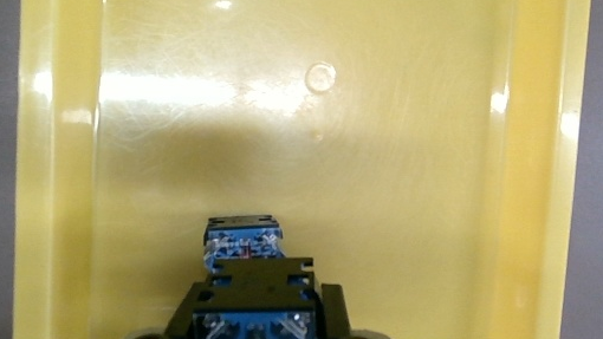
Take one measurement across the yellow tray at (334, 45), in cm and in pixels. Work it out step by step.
Physical size ≈ 26.3 cm
Edge pixels: (19, 121), (576, 137)
Size in pixels = √((576 − 19)² + (137 − 121)²) = 557 px
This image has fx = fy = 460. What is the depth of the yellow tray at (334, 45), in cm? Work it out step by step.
Distance from the camera = focal length × physical size / size in pixels = 460 × 26.3 / 557 = 21.7 cm
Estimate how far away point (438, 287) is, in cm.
25.5
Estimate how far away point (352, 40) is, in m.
0.24
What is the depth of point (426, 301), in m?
0.25
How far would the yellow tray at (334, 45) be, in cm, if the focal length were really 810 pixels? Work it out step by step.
Distance from the camera = focal length × physical size / size in pixels = 810 × 26.3 / 557 = 38.2 cm
